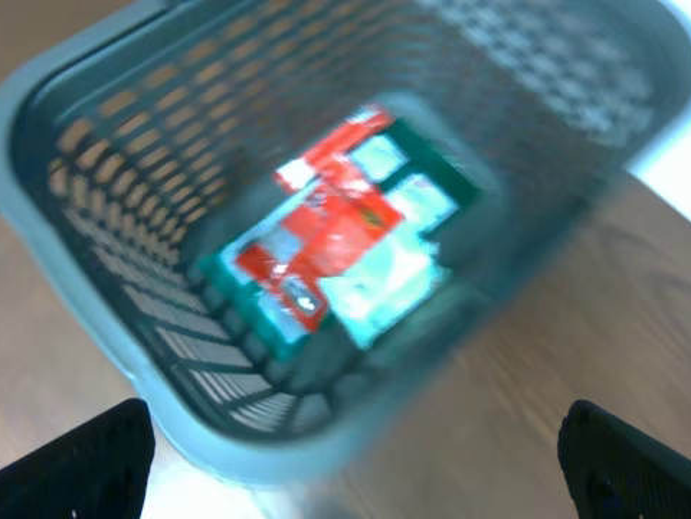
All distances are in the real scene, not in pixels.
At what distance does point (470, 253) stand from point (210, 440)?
0.375m

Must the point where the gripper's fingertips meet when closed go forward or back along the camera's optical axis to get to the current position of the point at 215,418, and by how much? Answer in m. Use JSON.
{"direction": "forward", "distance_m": 0.145}

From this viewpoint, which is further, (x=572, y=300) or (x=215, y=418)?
(x=572, y=300)

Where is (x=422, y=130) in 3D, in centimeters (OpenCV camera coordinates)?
(9.5, -15.8, 57.4)

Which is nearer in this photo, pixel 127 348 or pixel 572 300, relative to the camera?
pixel 127 348

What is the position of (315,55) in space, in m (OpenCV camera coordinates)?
(-0.028, -0.196, 0.450)

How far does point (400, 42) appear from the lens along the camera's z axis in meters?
0.514

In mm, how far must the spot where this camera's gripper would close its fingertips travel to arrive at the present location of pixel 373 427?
151

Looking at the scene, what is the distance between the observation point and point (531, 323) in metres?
0.541

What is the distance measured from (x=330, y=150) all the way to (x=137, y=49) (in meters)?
0.269

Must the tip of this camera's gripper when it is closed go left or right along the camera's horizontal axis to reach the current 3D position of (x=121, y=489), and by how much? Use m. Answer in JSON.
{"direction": "left", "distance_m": 0.042}

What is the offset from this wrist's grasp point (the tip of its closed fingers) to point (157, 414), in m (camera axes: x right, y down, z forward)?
(-0.093, 0.043, 0.136)

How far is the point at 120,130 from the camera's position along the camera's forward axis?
0.354 metres

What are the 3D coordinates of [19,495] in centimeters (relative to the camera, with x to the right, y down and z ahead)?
(-4.3, 3.1, 6.2)

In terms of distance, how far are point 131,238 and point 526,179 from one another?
0.409 m

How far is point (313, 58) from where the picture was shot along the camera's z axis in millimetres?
450

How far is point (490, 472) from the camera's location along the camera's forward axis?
48.8 cm

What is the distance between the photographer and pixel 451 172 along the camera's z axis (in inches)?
21.91

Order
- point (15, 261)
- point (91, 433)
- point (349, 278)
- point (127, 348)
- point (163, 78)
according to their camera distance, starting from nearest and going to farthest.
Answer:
point (91, 433), point (127, 348), point (163, 78), point (349, 278), point (15, 261)

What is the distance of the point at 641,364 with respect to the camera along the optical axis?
1.739 ft

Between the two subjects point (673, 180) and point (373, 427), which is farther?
point (673, 180)

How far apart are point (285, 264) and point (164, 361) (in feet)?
0.789

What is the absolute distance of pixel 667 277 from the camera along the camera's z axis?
1.854ft

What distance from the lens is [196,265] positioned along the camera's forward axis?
51.1 cm

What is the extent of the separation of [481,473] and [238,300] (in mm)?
314

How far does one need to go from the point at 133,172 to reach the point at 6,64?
40.6 cm

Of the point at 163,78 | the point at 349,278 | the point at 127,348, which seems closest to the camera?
the point at 127,348
